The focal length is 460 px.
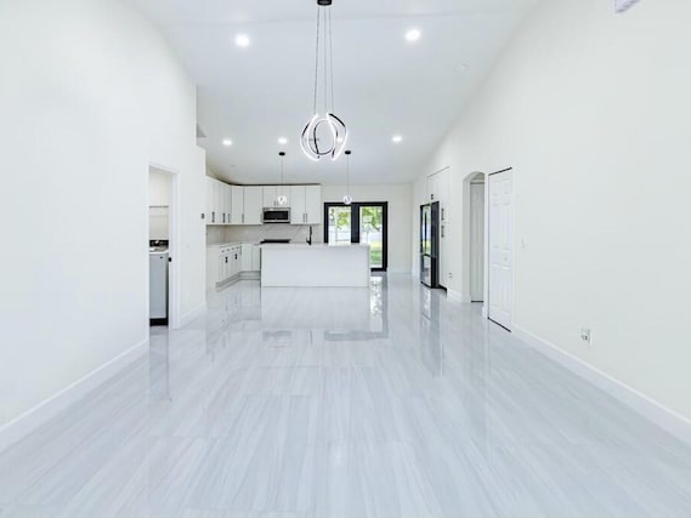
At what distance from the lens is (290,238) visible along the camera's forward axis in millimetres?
12510

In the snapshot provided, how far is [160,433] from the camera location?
280 centimetres

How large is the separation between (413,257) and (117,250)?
9185 millimetres

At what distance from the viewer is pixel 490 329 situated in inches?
227

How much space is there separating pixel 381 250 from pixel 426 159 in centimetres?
340

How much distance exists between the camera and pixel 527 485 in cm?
220

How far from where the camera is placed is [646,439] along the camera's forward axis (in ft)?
8.83

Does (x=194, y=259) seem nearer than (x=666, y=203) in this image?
No

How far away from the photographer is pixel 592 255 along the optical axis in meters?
3.73

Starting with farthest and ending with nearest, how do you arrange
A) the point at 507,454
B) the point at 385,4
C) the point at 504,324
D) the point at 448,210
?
the point at 448,210 → the point at 504,324 → the point at 385,4 → the point at 507,454

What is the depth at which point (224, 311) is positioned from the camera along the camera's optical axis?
6.98m

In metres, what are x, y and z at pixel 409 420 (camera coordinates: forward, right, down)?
(2.99, 0.42, 1.06)

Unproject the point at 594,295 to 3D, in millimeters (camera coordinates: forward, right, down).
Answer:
(3691, 2041, 298)

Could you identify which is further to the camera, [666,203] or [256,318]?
[256,318]

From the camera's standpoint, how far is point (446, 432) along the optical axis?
280 centimetres

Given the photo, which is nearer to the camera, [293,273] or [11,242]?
[11,242]

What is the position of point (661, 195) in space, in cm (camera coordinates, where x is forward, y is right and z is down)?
(292, 205, -41)

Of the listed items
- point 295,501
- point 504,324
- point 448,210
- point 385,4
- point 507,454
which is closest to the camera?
point 295,501

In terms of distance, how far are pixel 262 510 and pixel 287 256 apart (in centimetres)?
790

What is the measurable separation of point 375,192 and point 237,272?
14.6 feet

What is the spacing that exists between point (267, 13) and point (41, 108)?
2886 mm

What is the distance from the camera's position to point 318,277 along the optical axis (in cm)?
976

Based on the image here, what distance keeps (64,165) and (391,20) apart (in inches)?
151
